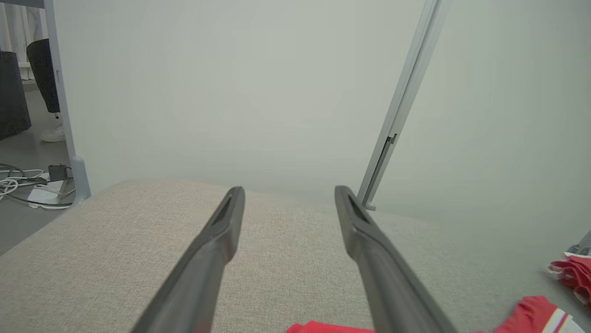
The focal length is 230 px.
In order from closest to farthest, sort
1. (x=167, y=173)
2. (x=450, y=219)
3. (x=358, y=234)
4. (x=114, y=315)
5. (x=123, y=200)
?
1. (x=358, y=234)
2. (x=114, y=315)
3. (x=123, y=200)
4. (x=167, y=173)
5. (x=450, y=219)

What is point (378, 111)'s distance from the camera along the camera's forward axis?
0.686 meters

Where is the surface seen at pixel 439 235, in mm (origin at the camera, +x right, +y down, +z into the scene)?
(293, 122, 458)

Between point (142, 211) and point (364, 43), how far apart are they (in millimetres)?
651

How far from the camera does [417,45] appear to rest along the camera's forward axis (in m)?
0.620

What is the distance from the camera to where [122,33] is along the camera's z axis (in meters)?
0.569

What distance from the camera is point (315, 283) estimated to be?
0.285 meters

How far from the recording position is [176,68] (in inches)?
24.11

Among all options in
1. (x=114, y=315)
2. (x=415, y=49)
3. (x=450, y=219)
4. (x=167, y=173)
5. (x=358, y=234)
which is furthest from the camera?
(x=450, y=219)

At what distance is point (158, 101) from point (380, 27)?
25.56 inches

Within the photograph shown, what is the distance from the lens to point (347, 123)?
69.5cm

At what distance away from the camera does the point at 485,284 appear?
34.1 cm

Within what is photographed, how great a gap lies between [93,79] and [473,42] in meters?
1.079

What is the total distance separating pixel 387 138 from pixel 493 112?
342 millimetres

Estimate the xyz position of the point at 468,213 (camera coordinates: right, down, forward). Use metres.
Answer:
(0.658, 0.143, 0.847)

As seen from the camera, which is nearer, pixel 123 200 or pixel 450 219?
pixel 123 200

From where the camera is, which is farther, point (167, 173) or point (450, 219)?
point (450, 219)

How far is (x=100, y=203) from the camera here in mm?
371

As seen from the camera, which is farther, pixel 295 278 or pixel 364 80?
pixel 364 80

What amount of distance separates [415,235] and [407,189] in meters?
0.407

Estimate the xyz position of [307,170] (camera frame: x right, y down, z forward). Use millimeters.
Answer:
(39, -18, 750)

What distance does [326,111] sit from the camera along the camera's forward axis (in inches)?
26.70

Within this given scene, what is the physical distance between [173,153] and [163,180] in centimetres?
26.0
